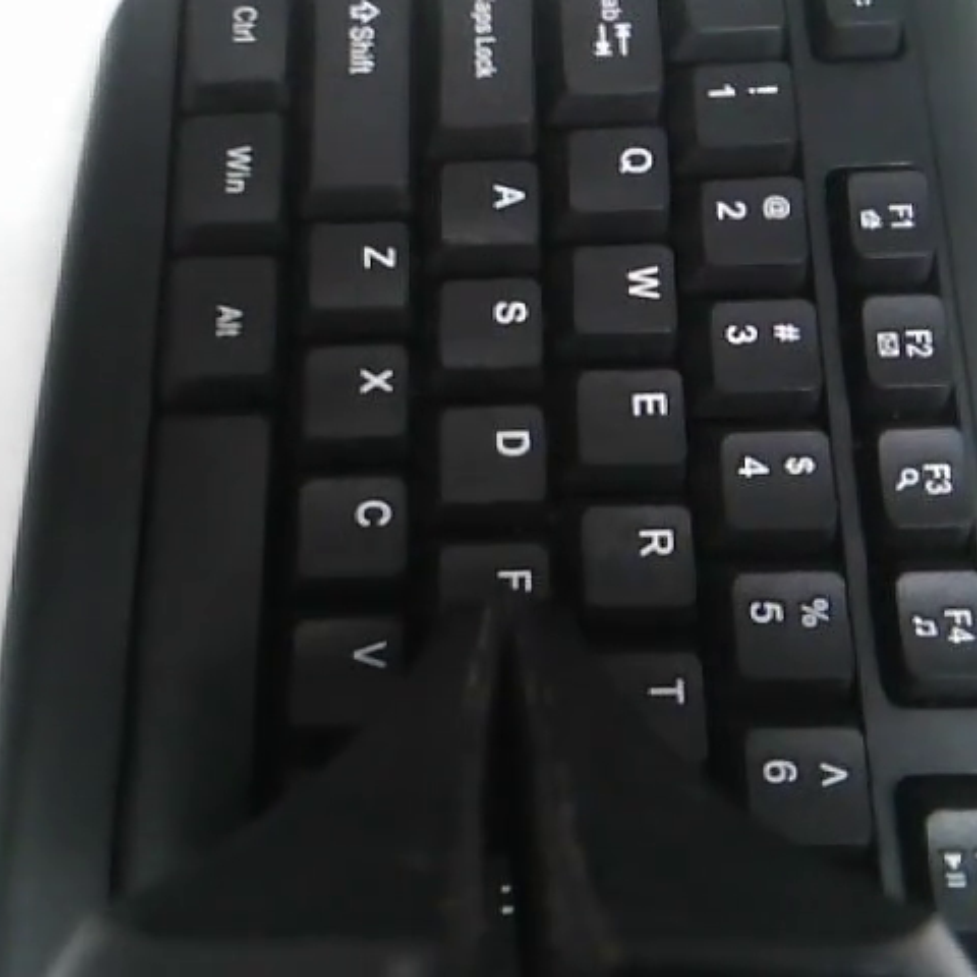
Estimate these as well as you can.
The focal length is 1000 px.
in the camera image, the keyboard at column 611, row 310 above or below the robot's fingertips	above
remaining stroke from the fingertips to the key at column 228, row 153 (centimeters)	5.6
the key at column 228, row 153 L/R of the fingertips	left
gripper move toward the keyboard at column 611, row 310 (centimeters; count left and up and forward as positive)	(-1.6, +4.2, +3.7)
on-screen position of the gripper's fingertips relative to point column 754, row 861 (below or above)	above
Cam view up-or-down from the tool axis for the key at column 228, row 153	up
